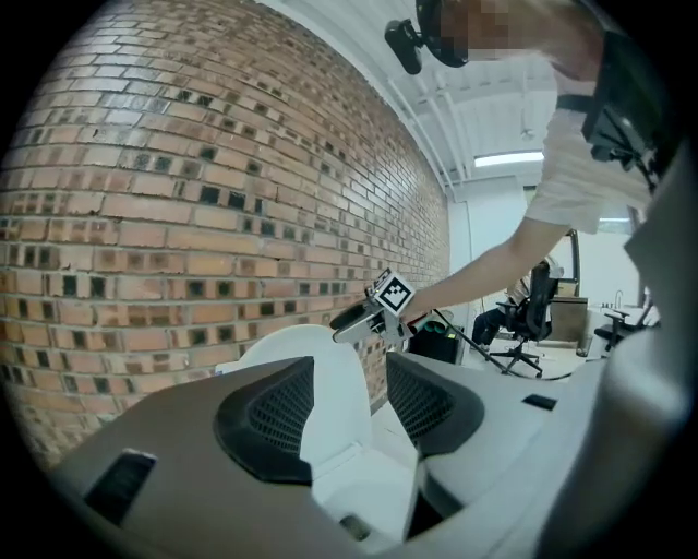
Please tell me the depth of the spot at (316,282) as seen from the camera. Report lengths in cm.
60.3
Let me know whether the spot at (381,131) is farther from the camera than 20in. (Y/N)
Y
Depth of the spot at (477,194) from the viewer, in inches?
92.5
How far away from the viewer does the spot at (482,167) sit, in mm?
2066
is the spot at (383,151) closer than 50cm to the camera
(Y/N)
N
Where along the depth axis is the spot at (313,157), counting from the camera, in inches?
22.1
